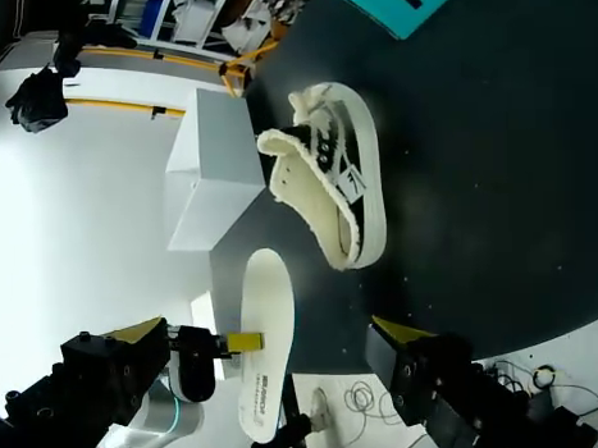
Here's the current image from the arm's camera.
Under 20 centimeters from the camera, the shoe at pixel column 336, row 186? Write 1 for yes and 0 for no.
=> 0
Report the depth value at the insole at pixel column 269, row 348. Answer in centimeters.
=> 28.3
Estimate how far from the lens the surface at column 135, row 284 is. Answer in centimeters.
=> 134.7
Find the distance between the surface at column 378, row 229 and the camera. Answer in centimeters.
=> 31.0
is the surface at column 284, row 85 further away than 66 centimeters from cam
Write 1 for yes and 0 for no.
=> 0
